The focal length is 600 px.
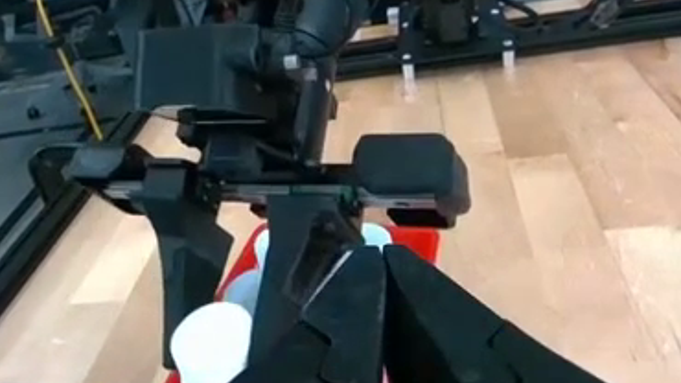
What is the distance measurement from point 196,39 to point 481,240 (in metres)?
0.26

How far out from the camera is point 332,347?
2.65 inches

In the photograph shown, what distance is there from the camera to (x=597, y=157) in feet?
1.57

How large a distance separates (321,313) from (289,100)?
7.51 inches

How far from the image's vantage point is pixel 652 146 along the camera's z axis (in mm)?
480

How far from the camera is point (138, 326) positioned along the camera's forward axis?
0.40 meters

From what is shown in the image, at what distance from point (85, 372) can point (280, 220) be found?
0.21 metres

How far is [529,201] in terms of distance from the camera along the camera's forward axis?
447mm

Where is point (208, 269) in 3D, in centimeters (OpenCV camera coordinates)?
(-6.3, 3.7, 28.2)

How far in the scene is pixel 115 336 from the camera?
39.9 cm

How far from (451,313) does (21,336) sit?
423 millimetres

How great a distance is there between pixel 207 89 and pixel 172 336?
4.44 inches

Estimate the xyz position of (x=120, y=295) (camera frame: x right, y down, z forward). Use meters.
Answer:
(-0.163, 0.077, 0.434)

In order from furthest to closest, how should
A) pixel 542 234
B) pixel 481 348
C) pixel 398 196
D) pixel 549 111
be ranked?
pixel 549 111 > pixel 542 234 > pixel 398 196 > pixel 481 348

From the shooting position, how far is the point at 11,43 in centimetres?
325.8

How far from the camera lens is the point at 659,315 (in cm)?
34.2

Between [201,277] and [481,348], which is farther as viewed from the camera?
[201,277]

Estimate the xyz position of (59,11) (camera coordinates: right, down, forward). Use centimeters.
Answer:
(-100.1, -63.8, 203.3)

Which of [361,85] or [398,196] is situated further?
[361,85]

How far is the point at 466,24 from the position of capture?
0.66 meters

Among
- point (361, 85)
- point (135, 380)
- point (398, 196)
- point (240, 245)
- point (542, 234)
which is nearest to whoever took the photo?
point (398, 196)

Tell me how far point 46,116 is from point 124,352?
321.0 cm
